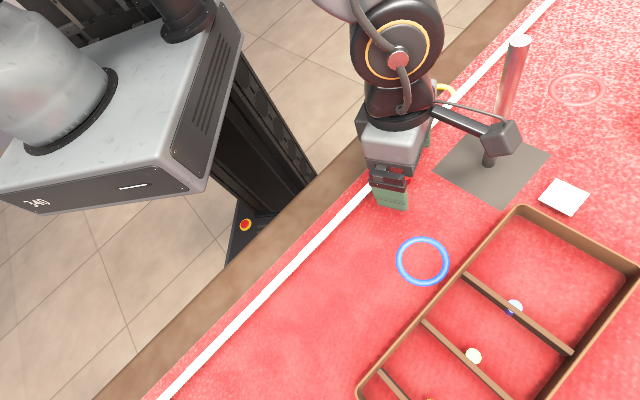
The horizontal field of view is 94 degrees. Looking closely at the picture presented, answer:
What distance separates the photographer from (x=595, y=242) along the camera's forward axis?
299 mm

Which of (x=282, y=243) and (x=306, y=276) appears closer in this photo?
(x=306, y=276)

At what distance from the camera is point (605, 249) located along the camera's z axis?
0.967 ft

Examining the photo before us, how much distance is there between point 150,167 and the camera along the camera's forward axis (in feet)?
1.050

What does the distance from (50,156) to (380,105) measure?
1.328 ft

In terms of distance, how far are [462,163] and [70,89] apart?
502 mm

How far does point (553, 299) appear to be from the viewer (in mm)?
311

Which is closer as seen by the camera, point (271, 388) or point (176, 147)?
point (176, 147)

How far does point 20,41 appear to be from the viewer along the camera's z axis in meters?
0.329

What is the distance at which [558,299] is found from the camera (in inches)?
12.18

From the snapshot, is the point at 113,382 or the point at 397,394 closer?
the point at 397,394

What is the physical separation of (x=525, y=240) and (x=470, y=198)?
3.02 inches

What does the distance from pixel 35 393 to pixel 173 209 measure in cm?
100.7

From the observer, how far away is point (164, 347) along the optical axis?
17.24 inches

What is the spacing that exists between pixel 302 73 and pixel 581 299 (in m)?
1.791

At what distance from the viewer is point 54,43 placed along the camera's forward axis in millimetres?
350

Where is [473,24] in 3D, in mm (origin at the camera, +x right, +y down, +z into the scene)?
(274, -314, 537)

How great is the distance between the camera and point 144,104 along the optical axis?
1.178 ft

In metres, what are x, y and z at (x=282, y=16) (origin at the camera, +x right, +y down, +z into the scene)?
(-0.276, -1.350, 2.211)

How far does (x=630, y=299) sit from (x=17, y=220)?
3003mm

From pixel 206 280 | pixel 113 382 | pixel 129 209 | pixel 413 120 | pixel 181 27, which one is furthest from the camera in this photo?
pixel 129 209

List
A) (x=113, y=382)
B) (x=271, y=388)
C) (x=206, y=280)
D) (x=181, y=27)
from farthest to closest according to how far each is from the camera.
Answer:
1. (x=206, y=280)
2. (x=113, y=382)
3. (x=181, y=27)
4. (x=271, y=388)

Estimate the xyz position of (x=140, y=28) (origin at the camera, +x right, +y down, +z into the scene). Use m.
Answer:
(-0.282, -0.270, 0.473)
